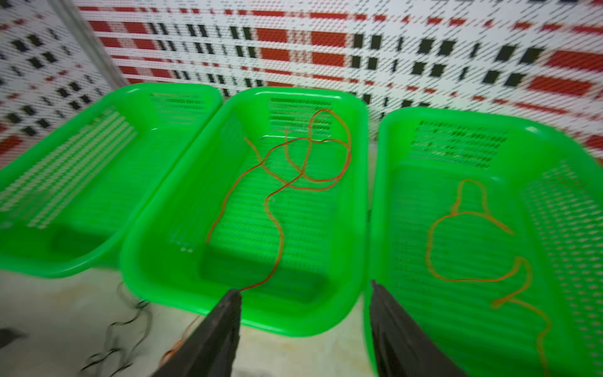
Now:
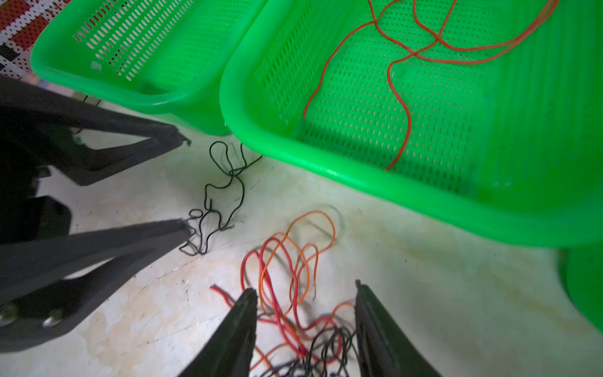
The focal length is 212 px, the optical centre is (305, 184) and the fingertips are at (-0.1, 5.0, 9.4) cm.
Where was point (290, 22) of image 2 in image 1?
[191, 178]
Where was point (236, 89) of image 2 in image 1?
[133, 250]
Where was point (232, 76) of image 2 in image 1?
[130, 243]
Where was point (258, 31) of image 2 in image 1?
[158, 199]
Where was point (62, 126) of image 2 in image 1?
out of view
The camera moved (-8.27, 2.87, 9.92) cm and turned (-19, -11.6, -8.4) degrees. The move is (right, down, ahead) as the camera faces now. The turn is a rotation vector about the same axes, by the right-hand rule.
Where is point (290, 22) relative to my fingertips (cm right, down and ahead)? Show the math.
Same point in image 1: (191, 178)
Lens distortion: small, but non-square pixels can throw off triangulation
Estimated depth: about 21.0 cm
Right of the camera: about -1.5 cm
Down from the camera: about -15.1 cm
From the fingertips = (right, down, depth) - fingertips = (-1.5, -15.1, 21.0) - (-0.1, 5.0, 9.4) = (-1.4, -20.1, 11.6) cm
Between the fingers? no
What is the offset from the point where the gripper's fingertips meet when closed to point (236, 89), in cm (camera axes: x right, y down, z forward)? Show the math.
Same point in image 1: (133, 250)
Lens distortion: small, but non-square pixels can throw off triangulation
Estimated depth: about 16.9 cm
Right of the camera: about -5.5 cm
Down from the camera: about -7.1 cm
From the fingertips = (right, down, depth) - fingertips = (-5.5, -7.1, 16.9) - (-0.1, 5.0, 9.4) = (-5.4, -12.1, 7.5) cm
Between the fingers? no
